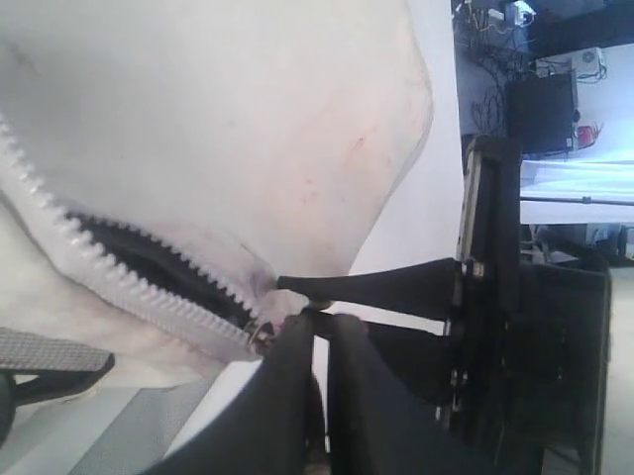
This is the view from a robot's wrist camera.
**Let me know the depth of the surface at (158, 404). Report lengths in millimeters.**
342 millimetres

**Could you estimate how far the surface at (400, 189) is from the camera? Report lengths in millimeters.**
624 millimetres

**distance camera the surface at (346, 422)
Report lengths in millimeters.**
81 millimetres

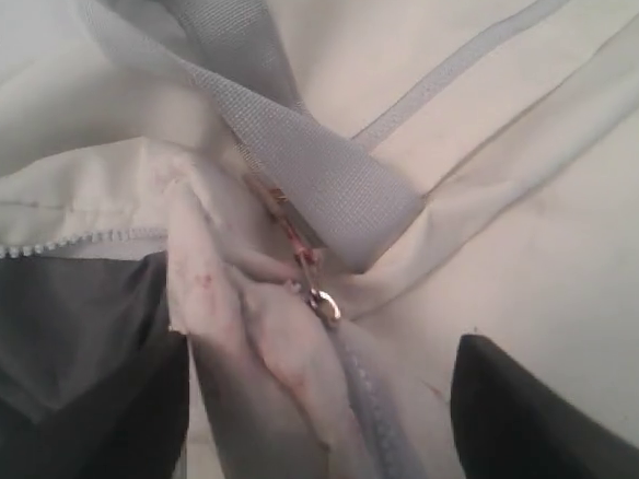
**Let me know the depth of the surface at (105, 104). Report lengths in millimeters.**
194 millimetres

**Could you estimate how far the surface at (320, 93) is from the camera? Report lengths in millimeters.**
238 millimetres

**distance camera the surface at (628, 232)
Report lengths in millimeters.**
232 millimetres

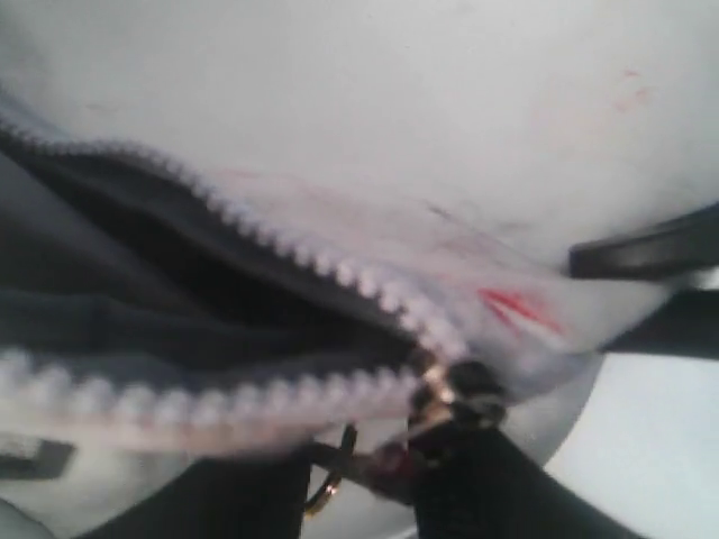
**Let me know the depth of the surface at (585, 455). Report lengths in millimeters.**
305 millimetres

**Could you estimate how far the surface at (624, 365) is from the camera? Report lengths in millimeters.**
322 millimetres

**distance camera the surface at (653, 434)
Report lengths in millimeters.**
320 millimetres

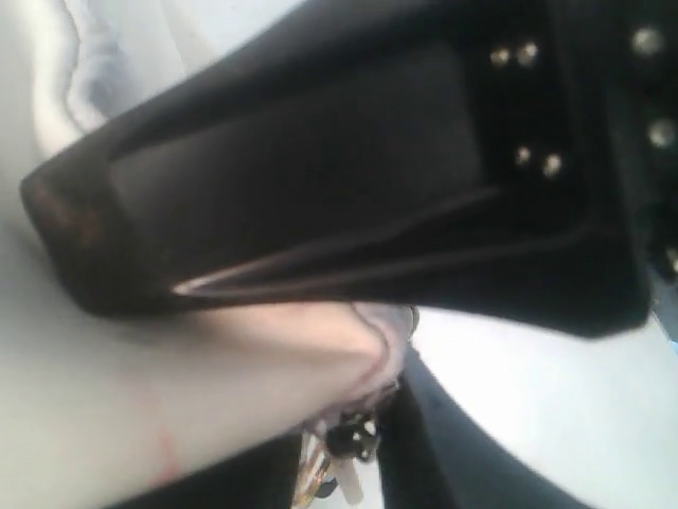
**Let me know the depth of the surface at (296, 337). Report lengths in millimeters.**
106 millimetres

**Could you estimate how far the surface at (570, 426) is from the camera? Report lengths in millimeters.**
355 millimetres

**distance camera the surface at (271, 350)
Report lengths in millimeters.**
106 millimetres

